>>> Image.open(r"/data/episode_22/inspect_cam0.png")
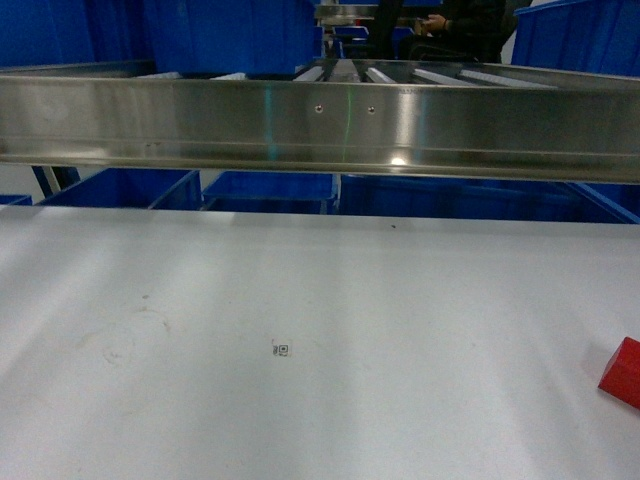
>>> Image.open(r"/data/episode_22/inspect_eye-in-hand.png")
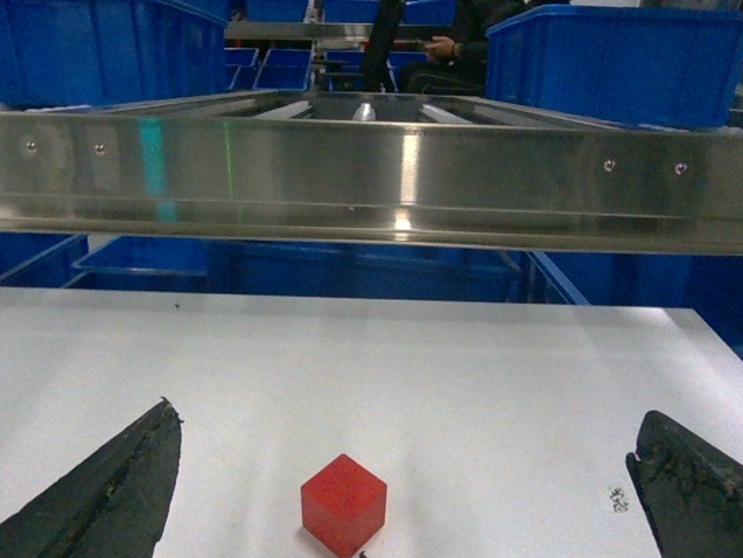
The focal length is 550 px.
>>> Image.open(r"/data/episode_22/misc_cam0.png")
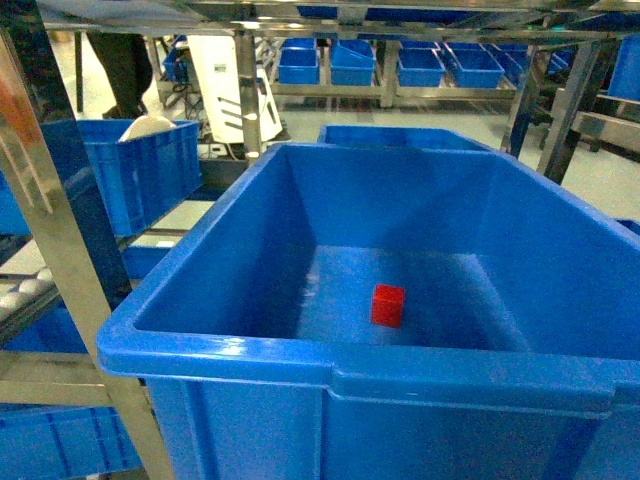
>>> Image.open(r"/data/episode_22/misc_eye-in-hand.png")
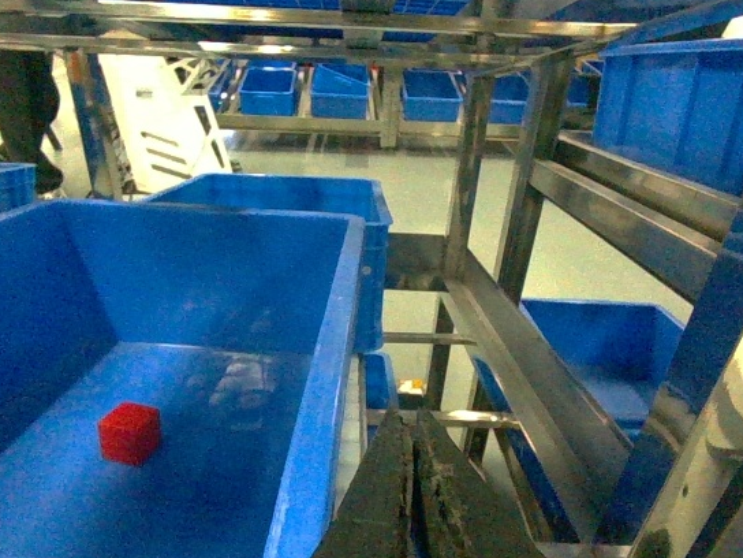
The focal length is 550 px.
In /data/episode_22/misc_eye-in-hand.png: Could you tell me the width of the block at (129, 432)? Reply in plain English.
The block at (129, 432) is approximately 0.049 metres in width.
